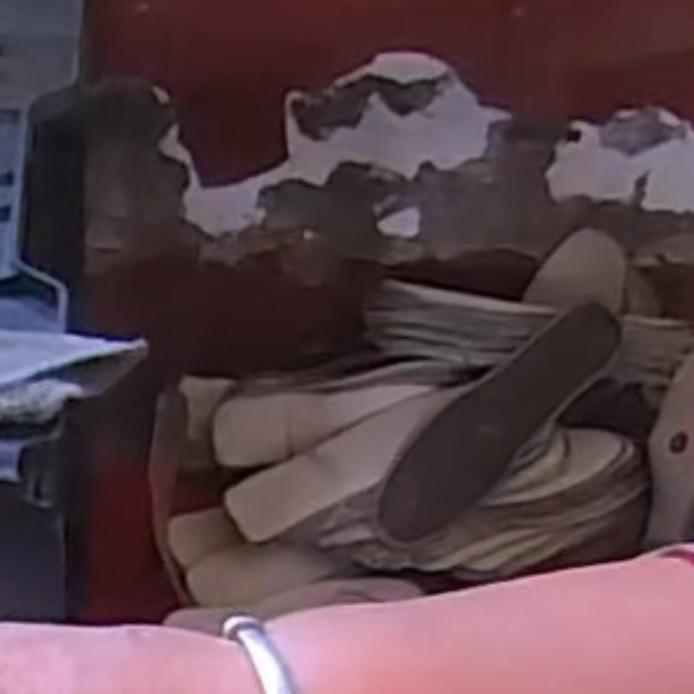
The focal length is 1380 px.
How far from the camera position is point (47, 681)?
11.43 inches

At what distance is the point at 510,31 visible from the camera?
90.9 cm

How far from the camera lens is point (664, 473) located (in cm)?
101.2

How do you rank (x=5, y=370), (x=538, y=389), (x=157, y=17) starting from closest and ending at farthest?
(x=5, y=370), (x=157, y=17), (x=538, y=389)

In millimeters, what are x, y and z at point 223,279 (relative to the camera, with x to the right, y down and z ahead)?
(-91, -50, 1010)

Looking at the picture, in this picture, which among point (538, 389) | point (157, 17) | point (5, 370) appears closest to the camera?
point (5, 370)

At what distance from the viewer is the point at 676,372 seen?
1022 mm

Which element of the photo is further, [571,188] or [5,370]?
[571,188]

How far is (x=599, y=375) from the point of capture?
1.015 metres

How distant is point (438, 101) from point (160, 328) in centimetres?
26.2

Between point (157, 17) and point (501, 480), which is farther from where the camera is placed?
point (501, 480)

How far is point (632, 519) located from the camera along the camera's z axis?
1028 millimetres

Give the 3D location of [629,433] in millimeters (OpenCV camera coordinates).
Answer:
(209, 64, 1046)

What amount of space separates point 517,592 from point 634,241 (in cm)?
76.4

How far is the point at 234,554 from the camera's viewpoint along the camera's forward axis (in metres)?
0.996

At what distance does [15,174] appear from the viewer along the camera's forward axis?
1.889 ft

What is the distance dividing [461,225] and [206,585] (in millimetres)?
322

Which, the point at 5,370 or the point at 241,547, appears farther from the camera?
the point at 241,547

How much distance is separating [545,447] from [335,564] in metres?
0.172

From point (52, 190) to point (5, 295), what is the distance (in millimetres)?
247

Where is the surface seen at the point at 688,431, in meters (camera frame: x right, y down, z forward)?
(0.235, 0.059, 0.980)

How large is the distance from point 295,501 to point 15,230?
1.620ft

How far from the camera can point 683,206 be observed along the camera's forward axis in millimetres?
1066
